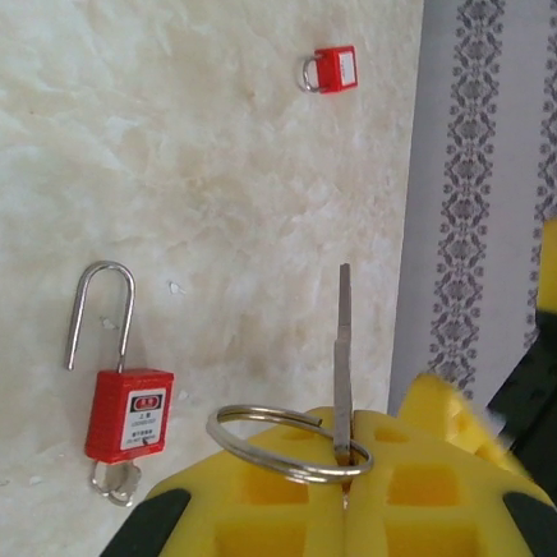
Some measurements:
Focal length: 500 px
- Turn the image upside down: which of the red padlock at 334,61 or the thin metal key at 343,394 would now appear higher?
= the thin metal key
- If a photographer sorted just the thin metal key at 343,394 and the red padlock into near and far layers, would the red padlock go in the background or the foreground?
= the background
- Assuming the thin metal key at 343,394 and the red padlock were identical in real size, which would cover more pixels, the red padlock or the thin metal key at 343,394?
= the thin metal key
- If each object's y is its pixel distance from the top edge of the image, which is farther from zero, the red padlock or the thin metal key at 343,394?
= the thin metal key
